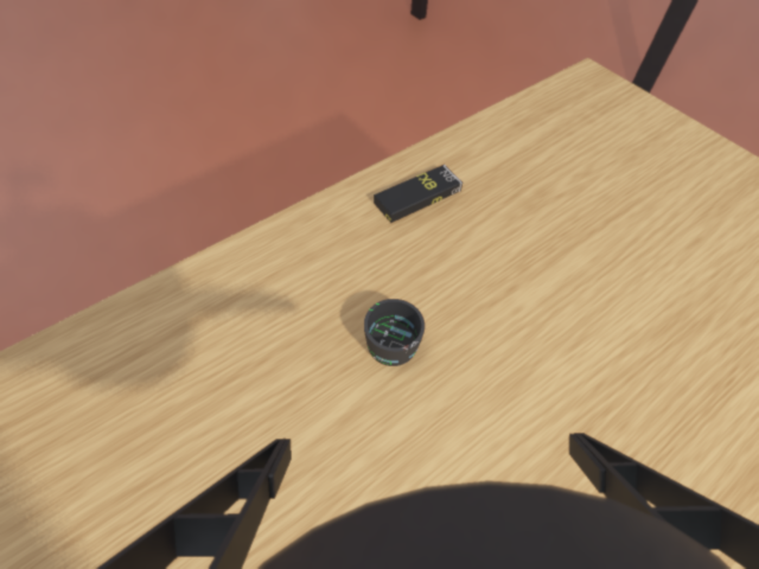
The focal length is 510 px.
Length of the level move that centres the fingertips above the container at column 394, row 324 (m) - 0.131 m
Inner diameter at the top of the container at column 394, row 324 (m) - 0.037 m
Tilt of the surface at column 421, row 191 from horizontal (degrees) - 0°
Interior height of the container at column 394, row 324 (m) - 0.024 m
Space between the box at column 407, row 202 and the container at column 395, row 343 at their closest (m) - 0.097 m
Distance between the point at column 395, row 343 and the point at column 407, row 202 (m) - 0.135 m
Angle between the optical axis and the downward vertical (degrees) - 35°
